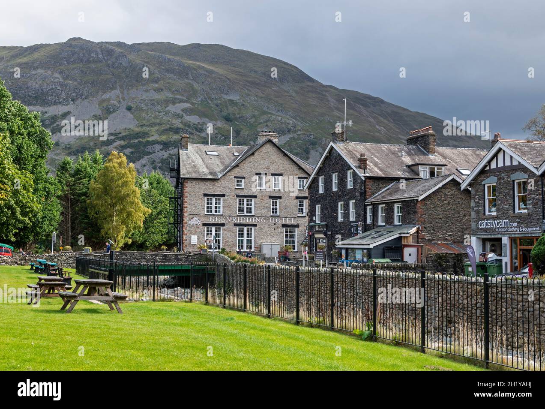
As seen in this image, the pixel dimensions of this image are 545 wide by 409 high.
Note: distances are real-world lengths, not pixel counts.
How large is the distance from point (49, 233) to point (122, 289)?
1370 inches

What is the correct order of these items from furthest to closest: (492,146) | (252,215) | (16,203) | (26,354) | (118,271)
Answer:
1. (252,215)
2. (16,203)
3. (492,146)
4. (118,271)
5. (26,354)

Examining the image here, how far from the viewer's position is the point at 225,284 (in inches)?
782

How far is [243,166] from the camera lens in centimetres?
5623

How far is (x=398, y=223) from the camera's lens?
38498 millimetres

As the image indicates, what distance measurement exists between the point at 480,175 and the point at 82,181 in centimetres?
4689

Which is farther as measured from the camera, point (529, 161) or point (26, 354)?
point (529, 161)

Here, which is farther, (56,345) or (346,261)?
(346,261)

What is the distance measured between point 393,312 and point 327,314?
1.92 meters

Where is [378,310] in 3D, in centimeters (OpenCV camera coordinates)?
(282, 282, 1472)

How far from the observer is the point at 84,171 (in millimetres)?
64898

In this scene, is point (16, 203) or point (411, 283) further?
point (16, 203)

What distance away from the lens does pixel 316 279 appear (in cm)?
1731

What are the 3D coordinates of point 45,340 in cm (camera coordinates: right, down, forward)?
(-426, 255, 1041)

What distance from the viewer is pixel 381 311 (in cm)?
1539

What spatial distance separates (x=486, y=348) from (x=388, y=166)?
111ft

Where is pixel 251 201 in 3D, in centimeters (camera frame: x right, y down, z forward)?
(-216, -33, 5632)

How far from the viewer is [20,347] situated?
9.65m

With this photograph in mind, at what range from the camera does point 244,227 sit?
182 ft

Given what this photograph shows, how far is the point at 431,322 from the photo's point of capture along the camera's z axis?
47.4 feet

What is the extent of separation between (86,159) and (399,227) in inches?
1755

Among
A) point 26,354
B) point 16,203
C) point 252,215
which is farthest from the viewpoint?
point 252,215
